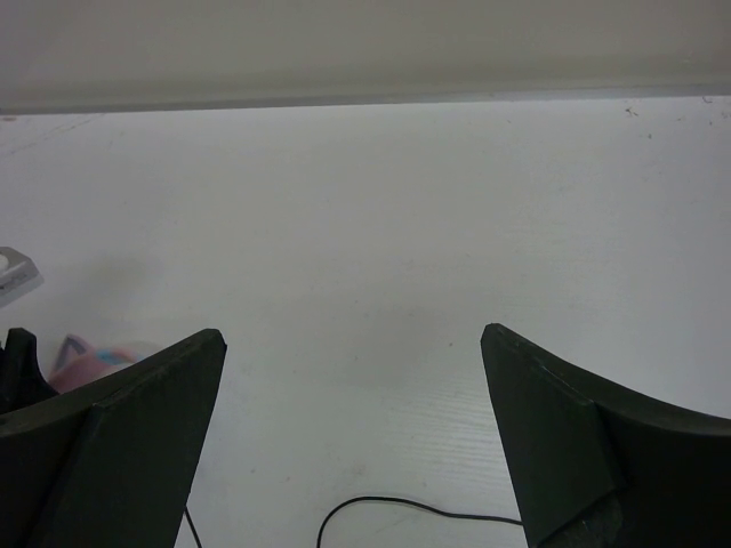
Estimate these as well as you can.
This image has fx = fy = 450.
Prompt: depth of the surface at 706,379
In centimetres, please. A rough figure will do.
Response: Somewhere near 35 cm.

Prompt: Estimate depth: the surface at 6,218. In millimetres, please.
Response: Roughly 613 mm from the viewpoint.

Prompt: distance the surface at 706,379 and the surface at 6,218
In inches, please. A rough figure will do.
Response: 32 in or so.

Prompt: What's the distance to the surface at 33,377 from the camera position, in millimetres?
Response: I'd say 363 mm.

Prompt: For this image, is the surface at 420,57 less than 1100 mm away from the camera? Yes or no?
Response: Yes

